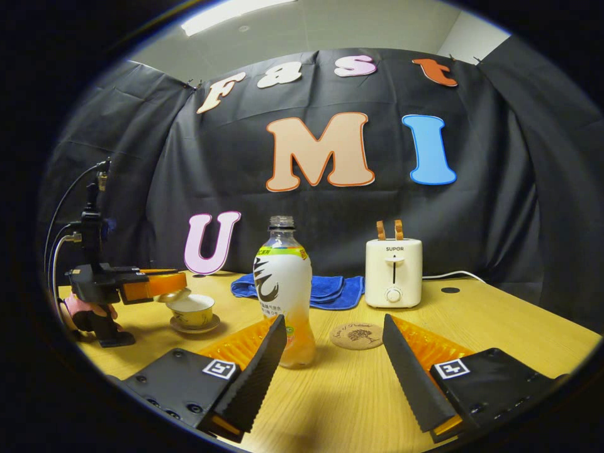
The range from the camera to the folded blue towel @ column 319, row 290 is 0.479 metres.
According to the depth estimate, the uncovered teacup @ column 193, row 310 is 0.249 metres from the camera.
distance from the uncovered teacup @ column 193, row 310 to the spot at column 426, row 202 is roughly 0.654 metres
